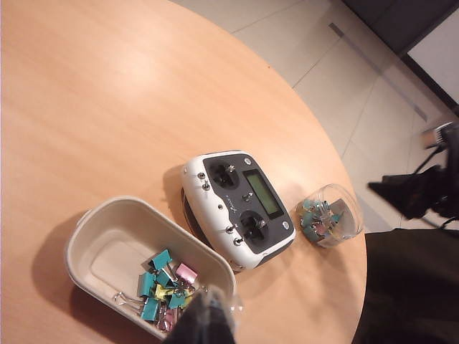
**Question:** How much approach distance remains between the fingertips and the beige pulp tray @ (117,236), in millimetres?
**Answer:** 235 mm

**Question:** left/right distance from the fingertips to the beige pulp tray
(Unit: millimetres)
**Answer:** left 133 mm

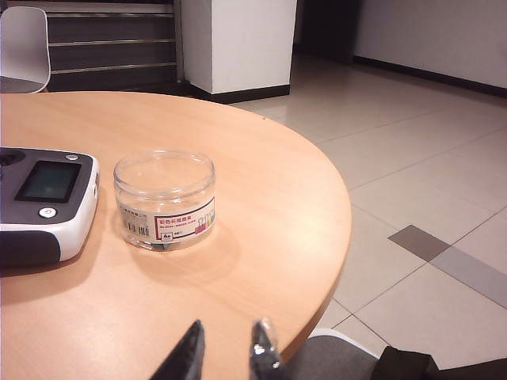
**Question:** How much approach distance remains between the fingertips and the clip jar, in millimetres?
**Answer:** 204 mm

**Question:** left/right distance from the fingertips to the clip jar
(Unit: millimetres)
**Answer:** left 89 mm

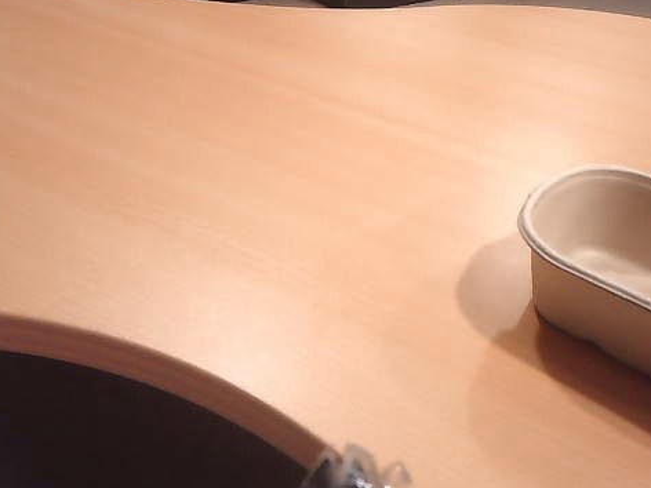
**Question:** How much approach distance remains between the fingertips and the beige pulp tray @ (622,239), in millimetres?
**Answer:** 246 mm

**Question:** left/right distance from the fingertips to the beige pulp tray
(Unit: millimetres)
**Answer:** right 135 mm

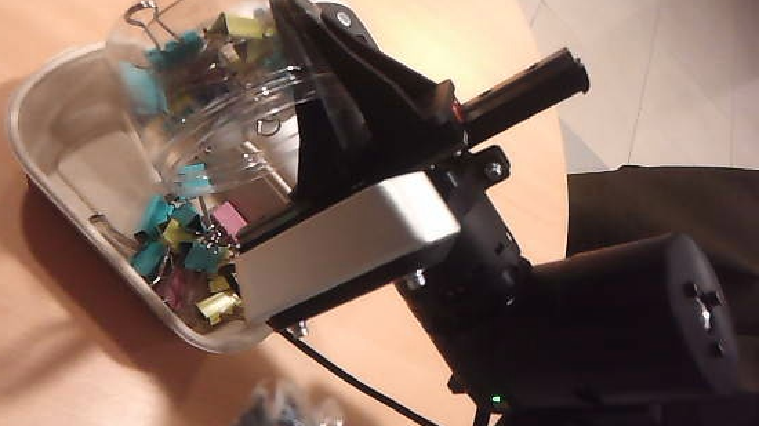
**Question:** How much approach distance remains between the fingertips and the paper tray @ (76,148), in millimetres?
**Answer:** 260 mm

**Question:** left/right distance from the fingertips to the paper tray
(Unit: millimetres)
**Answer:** left 141 mm

